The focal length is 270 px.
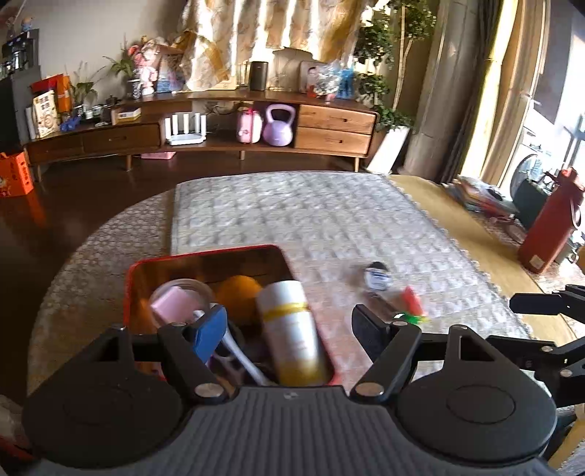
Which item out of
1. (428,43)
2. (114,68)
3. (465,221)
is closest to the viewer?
(465,221)

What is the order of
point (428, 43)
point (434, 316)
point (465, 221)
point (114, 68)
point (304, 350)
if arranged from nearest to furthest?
1. point (304, 350)
2. point (434, 316)
3. point (465, 221)
4. point (114, 68)
5. point (428, 43)

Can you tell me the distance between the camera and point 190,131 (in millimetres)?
1642

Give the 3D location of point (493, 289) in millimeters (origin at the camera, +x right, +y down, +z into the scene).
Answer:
(379, 84, 401)

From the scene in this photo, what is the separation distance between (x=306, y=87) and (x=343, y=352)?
1.79 m

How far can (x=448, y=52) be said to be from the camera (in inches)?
49.76

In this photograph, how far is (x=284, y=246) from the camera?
428mm

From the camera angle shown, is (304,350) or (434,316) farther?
(434,316)

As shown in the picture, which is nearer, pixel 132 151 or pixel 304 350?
pixel 304 350

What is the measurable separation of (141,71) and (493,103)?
7.688ft

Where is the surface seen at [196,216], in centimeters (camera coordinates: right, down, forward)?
(-16.0, -4.6, 45.3)

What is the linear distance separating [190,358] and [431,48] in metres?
2.23

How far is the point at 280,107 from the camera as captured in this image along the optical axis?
153.4cm

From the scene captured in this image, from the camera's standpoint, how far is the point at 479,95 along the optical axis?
126.5 cm

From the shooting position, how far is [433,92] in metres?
1.51

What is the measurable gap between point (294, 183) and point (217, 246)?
0.846ft

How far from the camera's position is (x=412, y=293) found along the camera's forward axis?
1.178 feet

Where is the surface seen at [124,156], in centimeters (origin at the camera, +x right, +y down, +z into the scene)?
(-123.2, -64.6, 170.0)

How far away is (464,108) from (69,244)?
2.53 m

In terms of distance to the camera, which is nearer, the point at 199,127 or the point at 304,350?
the point at 304,350

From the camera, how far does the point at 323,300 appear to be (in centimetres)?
35.4

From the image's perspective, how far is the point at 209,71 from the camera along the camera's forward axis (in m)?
1.45

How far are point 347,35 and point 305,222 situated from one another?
5.361 ft
